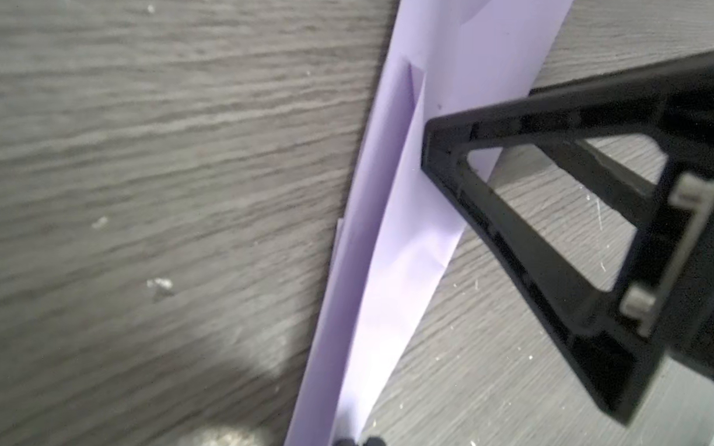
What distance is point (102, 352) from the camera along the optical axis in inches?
2.81

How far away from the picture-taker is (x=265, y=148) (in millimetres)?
90

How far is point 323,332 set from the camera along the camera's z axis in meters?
0.099

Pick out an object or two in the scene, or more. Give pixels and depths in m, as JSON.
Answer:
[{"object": "paper plane", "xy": [394, 268], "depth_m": 0.114}]

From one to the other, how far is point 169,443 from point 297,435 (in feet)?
0.099

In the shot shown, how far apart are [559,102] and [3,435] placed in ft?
0.376

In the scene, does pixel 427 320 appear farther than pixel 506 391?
No

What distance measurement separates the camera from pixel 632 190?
130 millimetres

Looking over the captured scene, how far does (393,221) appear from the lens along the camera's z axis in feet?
0.369

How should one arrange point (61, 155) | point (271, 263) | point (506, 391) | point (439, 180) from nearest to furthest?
point (61, 155), point (271, 263), point (439, 180), point (506, 391)

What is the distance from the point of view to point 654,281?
0.238 ft

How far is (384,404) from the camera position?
0.375 feet

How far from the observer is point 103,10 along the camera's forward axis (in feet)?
0.233

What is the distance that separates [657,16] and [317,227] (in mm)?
271

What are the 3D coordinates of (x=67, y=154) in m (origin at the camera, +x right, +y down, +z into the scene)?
(-0.050, -0.011, 0.068)

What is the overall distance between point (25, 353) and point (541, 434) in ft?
0.616

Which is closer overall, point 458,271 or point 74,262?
point 74,262

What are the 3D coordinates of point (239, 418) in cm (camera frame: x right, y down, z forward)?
(-2.7, 4.2, 8.7)
